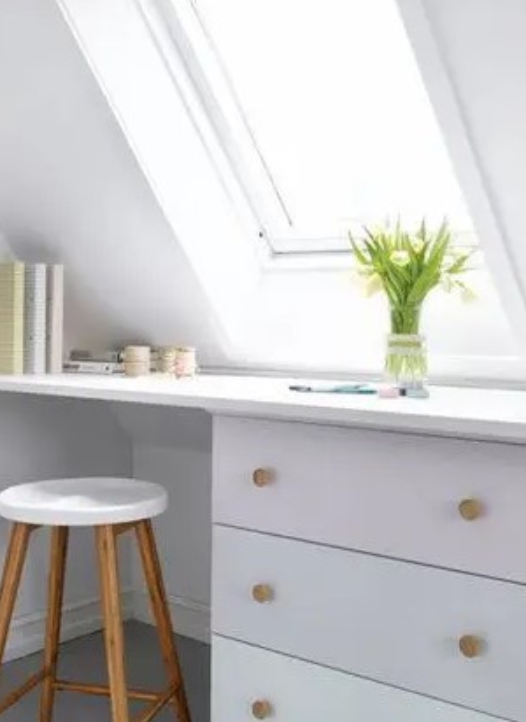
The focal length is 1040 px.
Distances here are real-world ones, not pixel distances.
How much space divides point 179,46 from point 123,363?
2.77 ft

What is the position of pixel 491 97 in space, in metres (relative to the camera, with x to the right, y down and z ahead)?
(0.43, -0.50, 1.98)

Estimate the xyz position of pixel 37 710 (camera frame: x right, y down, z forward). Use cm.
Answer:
(-60, 93, 276)

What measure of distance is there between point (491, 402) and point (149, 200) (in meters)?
1.05

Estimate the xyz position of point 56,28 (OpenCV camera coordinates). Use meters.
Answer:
(-0.48, -0.78, 2.41)

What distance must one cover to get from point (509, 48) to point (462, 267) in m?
0.58

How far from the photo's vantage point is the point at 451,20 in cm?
193

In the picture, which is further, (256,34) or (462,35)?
(256,34)

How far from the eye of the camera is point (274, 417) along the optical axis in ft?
6.86

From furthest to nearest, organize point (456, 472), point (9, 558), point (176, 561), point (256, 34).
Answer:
point (176, 561), point (256, 34), point (9, 558), point (456, 472)

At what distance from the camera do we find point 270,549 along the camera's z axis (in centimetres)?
213

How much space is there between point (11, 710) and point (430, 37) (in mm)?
1977

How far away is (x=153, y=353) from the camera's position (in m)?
3.01

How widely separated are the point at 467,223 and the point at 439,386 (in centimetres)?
43

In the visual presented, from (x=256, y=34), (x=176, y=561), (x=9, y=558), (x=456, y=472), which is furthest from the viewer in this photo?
(x=176, y=561)

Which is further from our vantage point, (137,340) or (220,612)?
(137,340)

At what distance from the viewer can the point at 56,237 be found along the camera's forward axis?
2963mm

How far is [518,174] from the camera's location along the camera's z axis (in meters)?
2.06

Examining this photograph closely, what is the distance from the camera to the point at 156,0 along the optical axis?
2.62 m

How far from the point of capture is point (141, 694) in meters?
2.37

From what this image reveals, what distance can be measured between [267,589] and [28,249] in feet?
4.66

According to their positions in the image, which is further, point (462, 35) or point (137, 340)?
point (137, 340)

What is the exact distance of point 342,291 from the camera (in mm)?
2706
